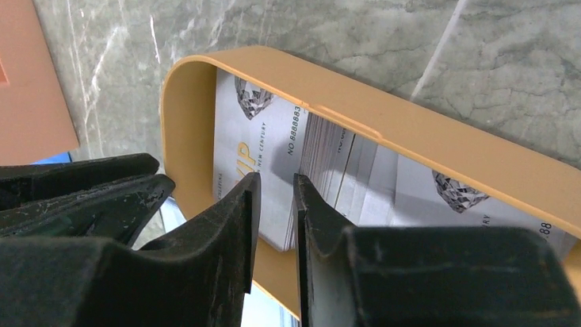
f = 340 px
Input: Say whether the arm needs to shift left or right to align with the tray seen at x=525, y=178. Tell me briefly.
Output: Relative to my fingers, the tray seen at x=525, y=178 is on my right.
